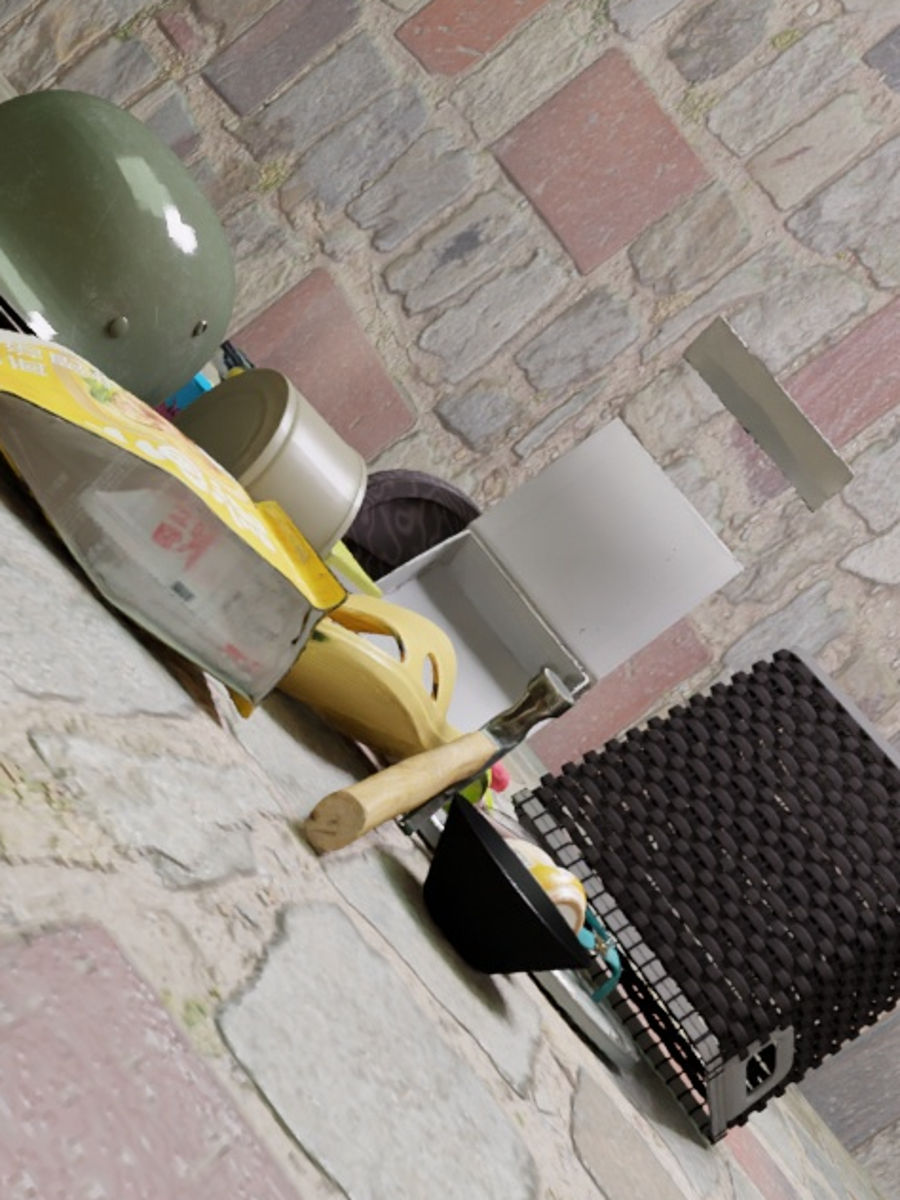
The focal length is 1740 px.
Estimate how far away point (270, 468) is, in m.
1.214
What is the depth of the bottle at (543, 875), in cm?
109.5
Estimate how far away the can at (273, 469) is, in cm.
102.8
